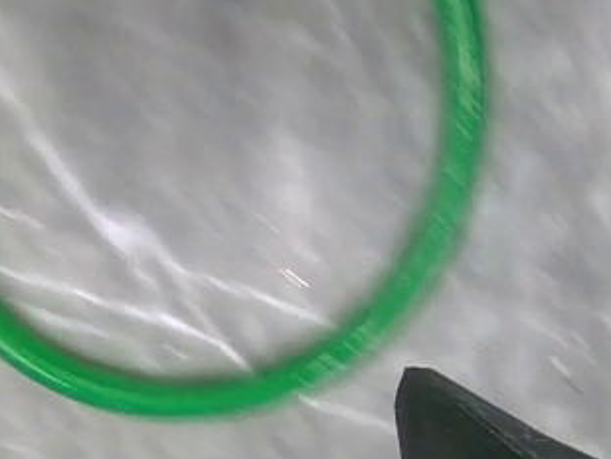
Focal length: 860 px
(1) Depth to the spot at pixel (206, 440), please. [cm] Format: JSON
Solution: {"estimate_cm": 30.2}
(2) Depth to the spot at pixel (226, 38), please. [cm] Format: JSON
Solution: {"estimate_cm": 25.4}
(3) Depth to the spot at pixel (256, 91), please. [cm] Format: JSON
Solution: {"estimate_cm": 25.9}
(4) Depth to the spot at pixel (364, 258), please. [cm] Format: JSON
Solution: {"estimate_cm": 27.6}
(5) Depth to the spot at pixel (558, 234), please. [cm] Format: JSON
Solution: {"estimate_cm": 27.0}
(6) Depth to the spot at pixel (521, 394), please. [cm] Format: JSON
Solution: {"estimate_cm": 29.0}
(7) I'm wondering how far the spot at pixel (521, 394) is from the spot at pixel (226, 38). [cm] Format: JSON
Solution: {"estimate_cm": 14.9}
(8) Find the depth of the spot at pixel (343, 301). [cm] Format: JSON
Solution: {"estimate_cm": 28.1}
